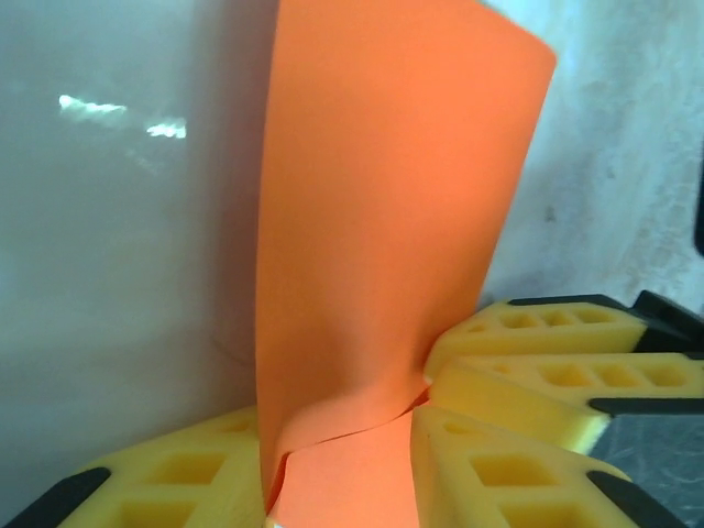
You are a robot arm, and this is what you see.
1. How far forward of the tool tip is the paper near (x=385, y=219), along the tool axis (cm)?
The fingertips would draw level with the paper near (x=385, y=219) after a forward move of 2.6 cm.
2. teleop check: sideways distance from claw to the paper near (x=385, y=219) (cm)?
Laterally, the paper near (x=385, y=219) lies away from the gripper tips by 0.8 cm right.
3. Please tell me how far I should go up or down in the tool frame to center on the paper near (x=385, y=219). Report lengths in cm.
The end-effector-frame vertical offset from the gripper line to the paper near (x=385, y=219) comes out to 3.8 cm up.
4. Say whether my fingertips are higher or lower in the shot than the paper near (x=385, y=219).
The fingertips are lower in the shot.
